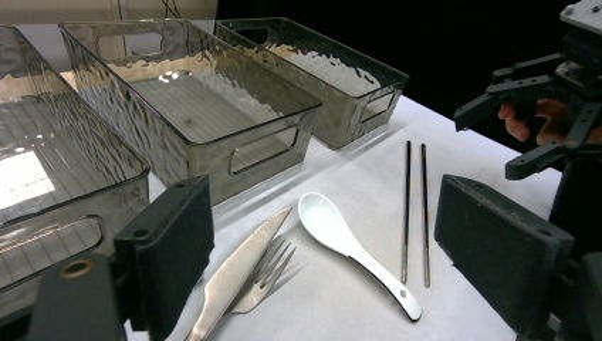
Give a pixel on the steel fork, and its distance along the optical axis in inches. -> (263, 273), 9 inches
